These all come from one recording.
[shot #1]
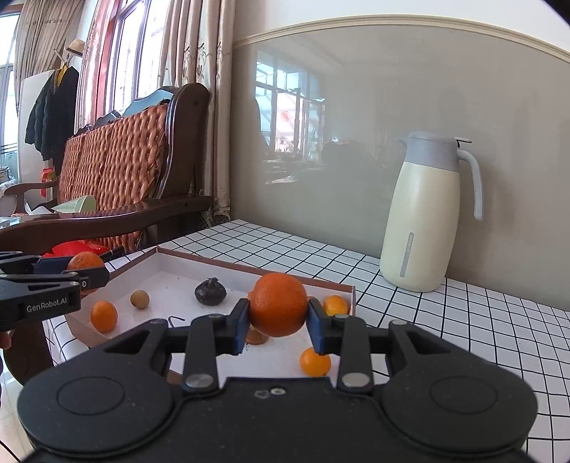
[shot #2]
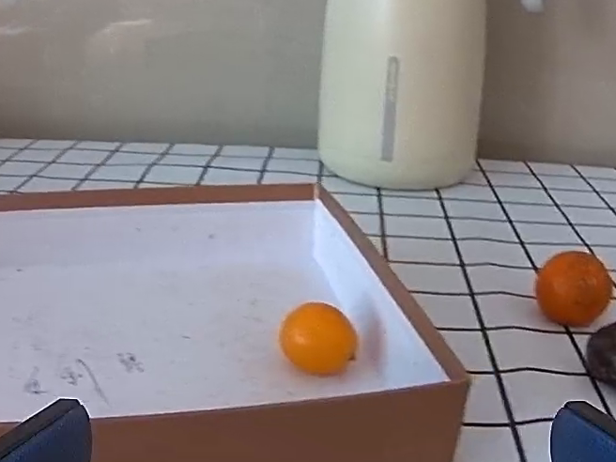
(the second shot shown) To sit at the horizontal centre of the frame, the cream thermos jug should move left.
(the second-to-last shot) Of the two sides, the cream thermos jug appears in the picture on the right.
